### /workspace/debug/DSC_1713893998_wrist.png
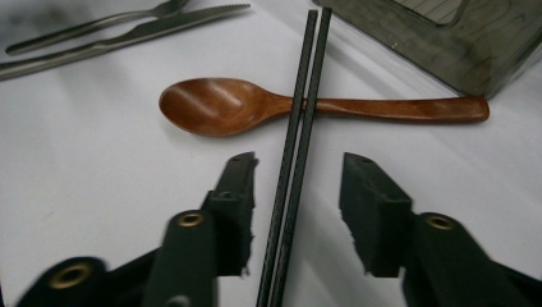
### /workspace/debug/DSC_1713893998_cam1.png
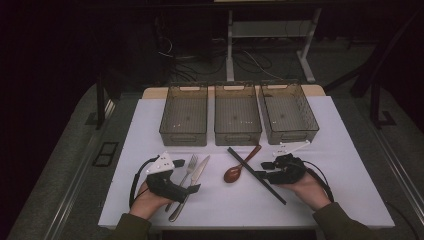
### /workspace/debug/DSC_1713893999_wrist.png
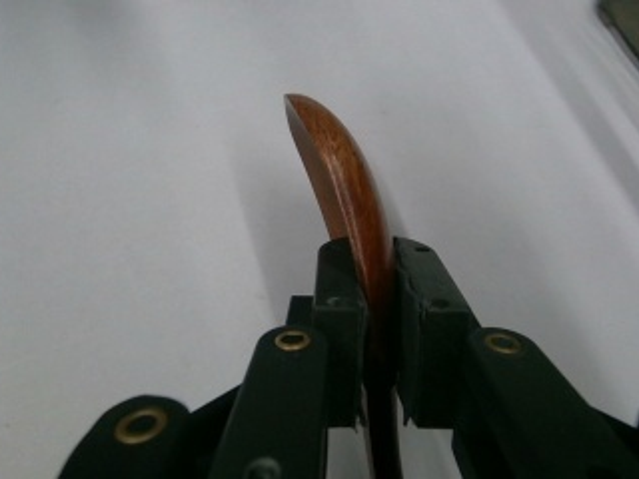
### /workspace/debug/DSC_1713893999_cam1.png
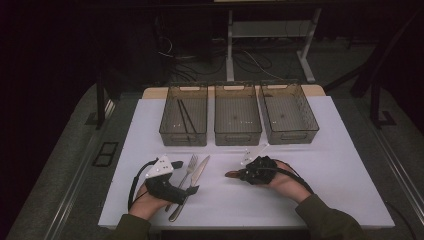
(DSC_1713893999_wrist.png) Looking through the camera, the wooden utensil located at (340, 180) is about 85 millimeters away.
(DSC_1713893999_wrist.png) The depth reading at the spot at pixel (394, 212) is 124 millimeters.
